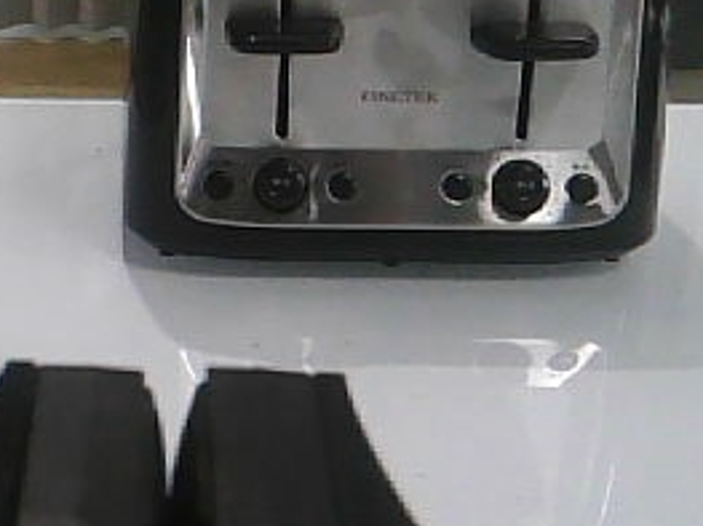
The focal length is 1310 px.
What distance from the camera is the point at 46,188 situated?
0.752 m

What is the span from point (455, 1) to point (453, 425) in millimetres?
203

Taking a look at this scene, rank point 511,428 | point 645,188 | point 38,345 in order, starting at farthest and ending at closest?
1. point 645,188
2. point 38,345
3. point 511,428

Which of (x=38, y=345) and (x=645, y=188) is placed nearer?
(x=38, y=345)

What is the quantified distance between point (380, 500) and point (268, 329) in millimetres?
500

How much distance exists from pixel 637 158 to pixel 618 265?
0.202ft

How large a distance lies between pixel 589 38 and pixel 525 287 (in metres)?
0.123

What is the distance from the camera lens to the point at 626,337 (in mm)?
613

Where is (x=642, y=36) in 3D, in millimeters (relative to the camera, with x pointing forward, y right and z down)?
(631, 135, -107)

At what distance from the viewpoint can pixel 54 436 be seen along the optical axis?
0.102 metres

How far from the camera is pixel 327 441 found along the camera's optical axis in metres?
0.105

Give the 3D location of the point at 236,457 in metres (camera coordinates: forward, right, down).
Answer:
(0.101, -0.009, 0.015)

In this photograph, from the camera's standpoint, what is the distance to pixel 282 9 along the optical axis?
0.606 m

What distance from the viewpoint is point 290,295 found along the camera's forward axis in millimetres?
631

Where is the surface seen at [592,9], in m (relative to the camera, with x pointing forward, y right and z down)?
(0.623, 0.111, -0.118)

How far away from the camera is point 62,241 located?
67.8 cm

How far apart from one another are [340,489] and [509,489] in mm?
399

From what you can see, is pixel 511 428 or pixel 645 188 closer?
pixel 511 428

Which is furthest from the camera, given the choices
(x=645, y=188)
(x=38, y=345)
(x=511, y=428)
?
(x=645, y=188)

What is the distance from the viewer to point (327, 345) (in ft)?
1.922

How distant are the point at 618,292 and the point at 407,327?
0.113m

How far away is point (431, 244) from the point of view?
2.128 ft
